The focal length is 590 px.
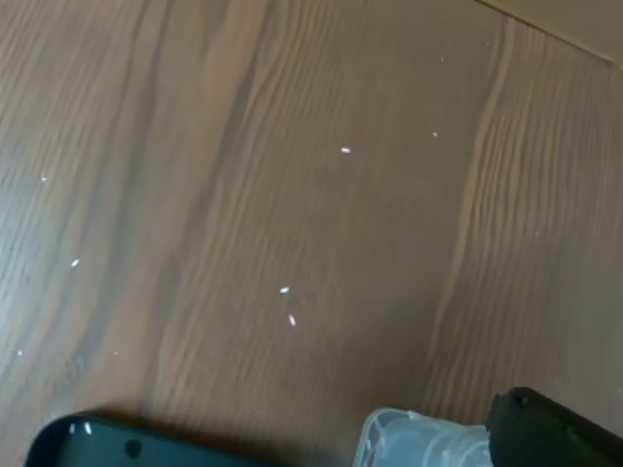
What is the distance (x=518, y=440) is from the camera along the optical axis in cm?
8.8

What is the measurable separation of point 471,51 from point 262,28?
0.176 metres

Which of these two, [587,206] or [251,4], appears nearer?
[251,4]

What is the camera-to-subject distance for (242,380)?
0.395 meters

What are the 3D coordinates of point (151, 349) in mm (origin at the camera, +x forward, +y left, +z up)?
(375, 104, -75)

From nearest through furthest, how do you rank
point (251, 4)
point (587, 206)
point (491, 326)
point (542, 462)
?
point (542, 462) < point (251, 4) < point (491, 326) < point (587, 206)

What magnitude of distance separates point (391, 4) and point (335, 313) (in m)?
0.244

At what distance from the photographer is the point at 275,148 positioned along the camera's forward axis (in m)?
0.421

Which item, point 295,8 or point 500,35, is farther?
point 500,35

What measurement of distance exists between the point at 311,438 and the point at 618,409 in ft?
0.858

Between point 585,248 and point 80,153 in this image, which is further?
point 585,248

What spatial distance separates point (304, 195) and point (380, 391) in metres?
0.149

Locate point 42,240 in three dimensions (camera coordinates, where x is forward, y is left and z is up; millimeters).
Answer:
(356, 171, -5)

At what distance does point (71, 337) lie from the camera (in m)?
0.357

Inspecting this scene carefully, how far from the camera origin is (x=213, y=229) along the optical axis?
0.398 metres

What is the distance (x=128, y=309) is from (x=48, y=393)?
2.75 inches

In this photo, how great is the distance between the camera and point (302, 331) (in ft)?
1.358

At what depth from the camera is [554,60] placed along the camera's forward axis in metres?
0.521

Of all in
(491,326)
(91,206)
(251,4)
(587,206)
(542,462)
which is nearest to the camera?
(542,462)

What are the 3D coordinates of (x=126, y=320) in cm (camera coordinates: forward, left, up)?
(37.0, 12.0, -5.6)

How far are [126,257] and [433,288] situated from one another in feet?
0.742

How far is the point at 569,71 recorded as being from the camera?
1.725 feet

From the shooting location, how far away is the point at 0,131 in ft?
1.160
